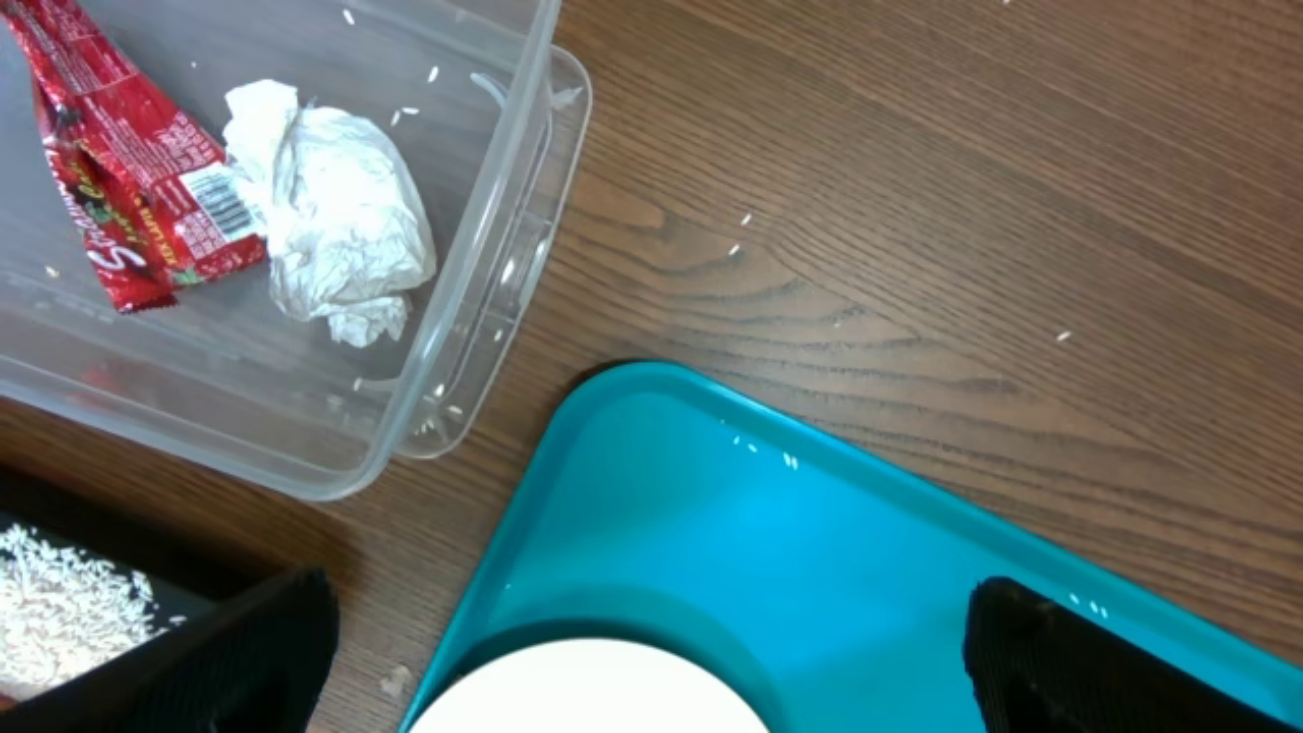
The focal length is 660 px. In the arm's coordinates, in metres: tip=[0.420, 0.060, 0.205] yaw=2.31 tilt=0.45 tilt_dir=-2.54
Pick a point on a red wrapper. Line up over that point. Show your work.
Red wrapper: pixel (137, 161)
Where the gripper would land: (622, 436)
Error right in the picture ≈ -0.179 m
Error up in the picture ≈ 0.106 m
Picture right, in the arm's axes = (cos(yaw), sin(yaw)) = (cos(2.31), sin(2.31)) = (-0.674, 0.739)
Picture up, in the arm's axes = (-sin(yaw), cos(yaw)) = (-0.739, -0.674)
Move = error right × picture right + error up × picture up = -0.179 × (-0.674, 0.739) + 0.106 × (-0.739, -0.674) = (0.042, -0.204) m
Goal = tip + move = (0.420, 0.060) + (0.042, -0.204) = (0.462, -0.144) m
Distance to move = √(0.042² + (-0.204)²) = 0.208 m
Lined up before moving (within 0.02 m)? 0.208 ≥ 0.02, so no
